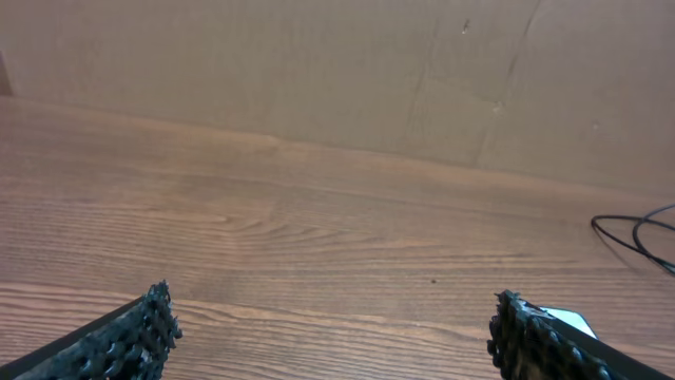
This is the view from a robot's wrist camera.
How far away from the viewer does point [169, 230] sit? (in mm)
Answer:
Around 353mm
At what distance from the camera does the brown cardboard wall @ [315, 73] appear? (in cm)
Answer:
Around 55.4cm
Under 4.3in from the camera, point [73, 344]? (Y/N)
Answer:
Y
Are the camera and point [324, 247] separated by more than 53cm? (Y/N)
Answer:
N
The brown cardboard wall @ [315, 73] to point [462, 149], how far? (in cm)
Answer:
Around 29.7cm
